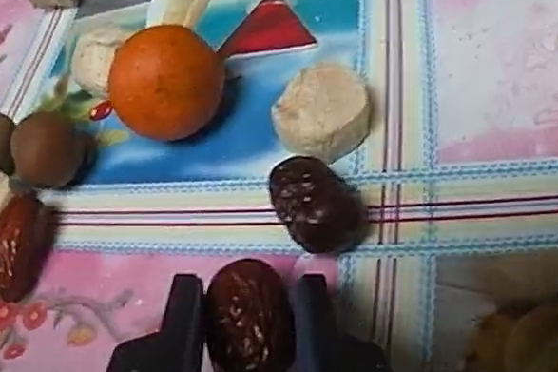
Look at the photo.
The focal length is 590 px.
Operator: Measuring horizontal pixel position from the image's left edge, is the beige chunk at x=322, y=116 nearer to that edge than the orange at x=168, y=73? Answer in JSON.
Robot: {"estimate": "no"}
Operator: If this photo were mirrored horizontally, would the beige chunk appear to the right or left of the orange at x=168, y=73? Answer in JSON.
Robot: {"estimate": "left"}
